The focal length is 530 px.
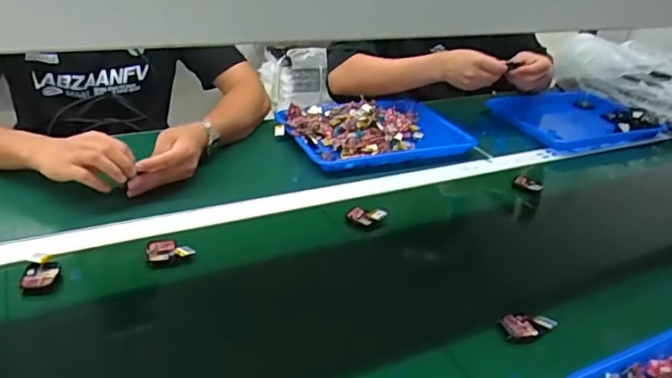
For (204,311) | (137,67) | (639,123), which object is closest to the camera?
(204,311)

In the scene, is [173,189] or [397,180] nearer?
[173,189]

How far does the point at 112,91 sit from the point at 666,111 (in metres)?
1.161

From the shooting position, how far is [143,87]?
1.048 m

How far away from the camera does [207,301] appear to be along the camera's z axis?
25.76 inches

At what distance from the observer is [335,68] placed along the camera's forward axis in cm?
115.8

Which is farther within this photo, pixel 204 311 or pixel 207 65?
pixel 207 65

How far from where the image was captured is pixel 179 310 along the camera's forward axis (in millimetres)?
636

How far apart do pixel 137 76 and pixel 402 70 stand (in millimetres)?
525

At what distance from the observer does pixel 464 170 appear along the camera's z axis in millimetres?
940

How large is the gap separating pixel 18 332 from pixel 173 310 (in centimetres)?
15.8

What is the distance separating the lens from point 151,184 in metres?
0.762

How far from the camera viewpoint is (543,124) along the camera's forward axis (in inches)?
53.24

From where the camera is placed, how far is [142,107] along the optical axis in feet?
3.457

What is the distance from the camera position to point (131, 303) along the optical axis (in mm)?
613

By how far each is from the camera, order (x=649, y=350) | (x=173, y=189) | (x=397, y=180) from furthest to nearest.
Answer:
1. (x=397, y=180)
2. (x=173, y=189)
3. (x=649, y=350)

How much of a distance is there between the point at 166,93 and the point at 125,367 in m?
0.627

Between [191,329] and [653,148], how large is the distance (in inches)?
42.01

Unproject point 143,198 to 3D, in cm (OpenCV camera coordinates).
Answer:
(-28.5, 1.4, 79.0)

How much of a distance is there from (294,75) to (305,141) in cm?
144.7

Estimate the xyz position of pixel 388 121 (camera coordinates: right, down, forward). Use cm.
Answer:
(10.1, -13.0, 102.7)

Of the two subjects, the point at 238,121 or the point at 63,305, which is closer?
the point at 63,305

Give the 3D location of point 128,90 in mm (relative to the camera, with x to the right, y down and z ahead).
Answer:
(-405, -192, 1041)
